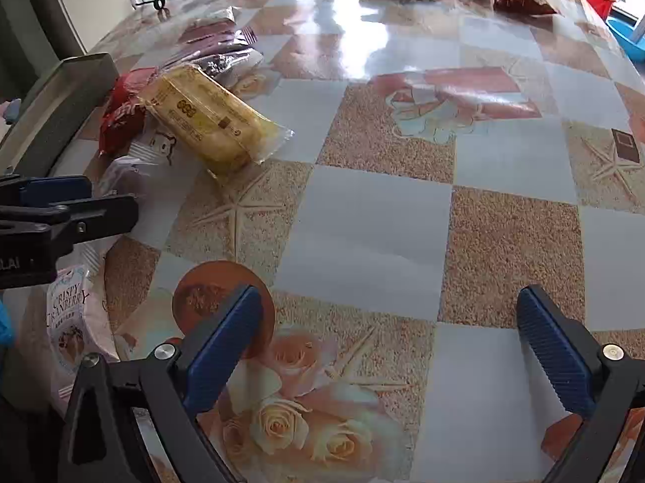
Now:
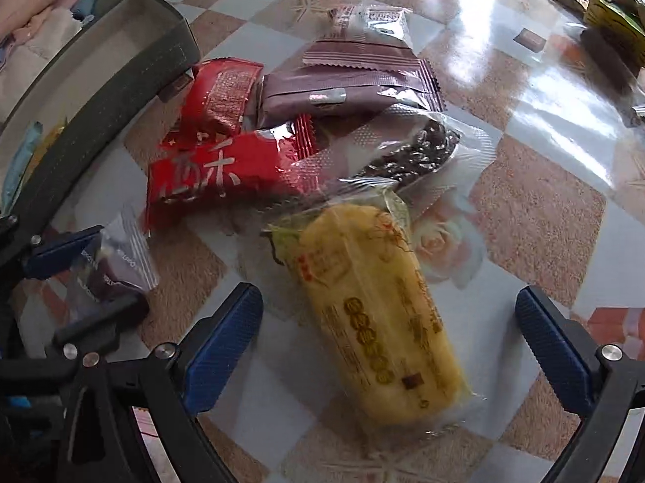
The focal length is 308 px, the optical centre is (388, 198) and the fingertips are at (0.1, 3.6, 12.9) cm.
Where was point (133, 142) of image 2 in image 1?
[85, 134]
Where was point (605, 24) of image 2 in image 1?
out of view
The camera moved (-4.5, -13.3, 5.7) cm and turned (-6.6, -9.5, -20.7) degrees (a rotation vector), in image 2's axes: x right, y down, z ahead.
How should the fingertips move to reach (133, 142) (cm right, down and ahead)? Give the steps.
Same point in image 1: (85, 134)
Lens distortion: too large to triangulate
Depth by eye: about 14.1 cm
Right of the camera: about -16.0 cm
Down from the camera: about -3.6 cm
Offset = (right, down, depth) - fingertips = (-16.0, -3.6, 14.1) - (0.1, 3.6, 12.9) = (-16.1, -7.2, 1.2) cm
Would closing now pinch that exact spot? no
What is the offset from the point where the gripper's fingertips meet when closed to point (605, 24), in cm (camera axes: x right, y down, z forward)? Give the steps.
Same point in image 1: out of view, so can't triangulate
Depth by eye: about 16.8 cm
Right of the camera: about 17.2 cm
Down from the camera: about -13.8 cm
Offset = (right, down, depth) - fingertips = (17.2, -13.8, 16.8) - (0.1, 3.6, 12.9) = (17.1, -17.4, 3.9) cm
Would closing now pinch that exact spot? no
